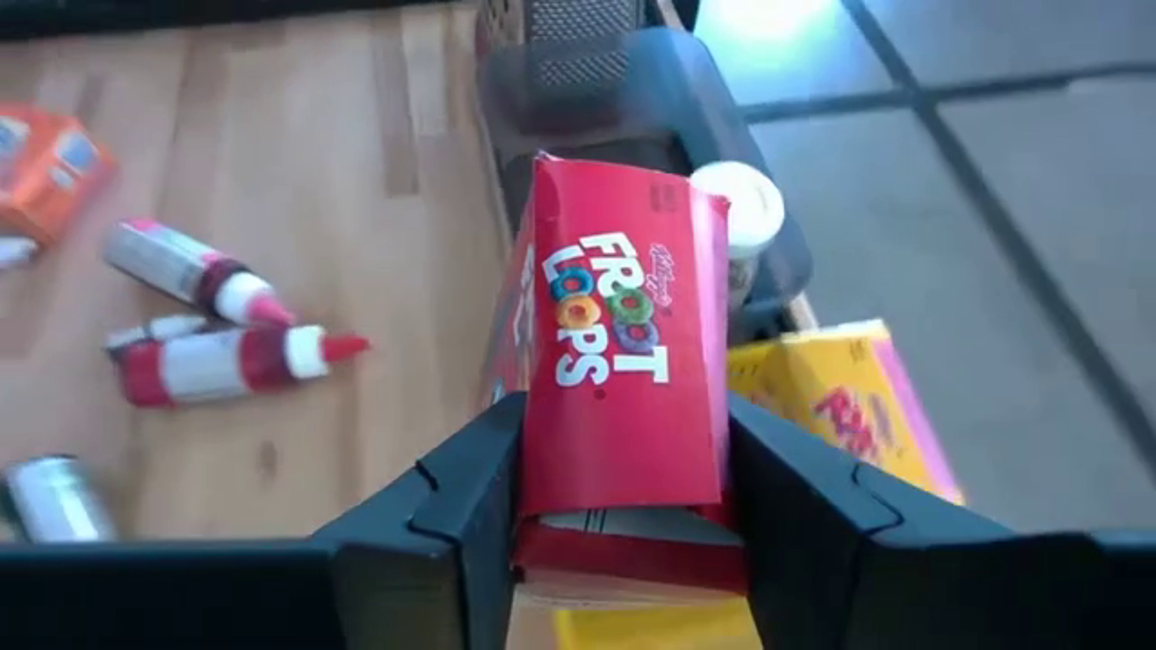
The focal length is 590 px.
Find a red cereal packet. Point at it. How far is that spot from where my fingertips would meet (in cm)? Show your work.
Where the fingertips would meet: pixel (631, 420), depth ≈ 10.9 cm
Red cereal packet: pixel (611, 304), depth ≈ 9.3 cm
Ahead = object depth - fingertip depth = 9.3 - 10.9 = -1.6 cm
Right of the fingertips ≈ -0.5 cm
Down from the fingertips ≈ -2.1 cm
Total distance = sqrt(ahead^2 + right^2 + down^2) = sqrt((-1.6)^2 + (-0.5)^2 + (-2.1)^2) = 2.7 cm
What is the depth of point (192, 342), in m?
0.30
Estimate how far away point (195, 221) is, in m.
0.37
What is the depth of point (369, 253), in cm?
36.7
